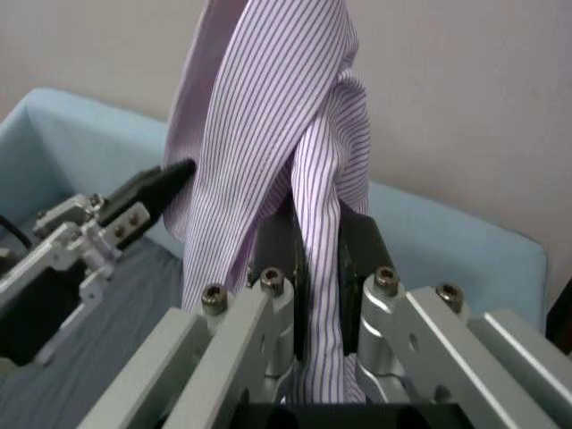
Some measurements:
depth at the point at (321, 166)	4.7 in
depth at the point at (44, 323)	8.7 in
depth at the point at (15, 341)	8.3 in
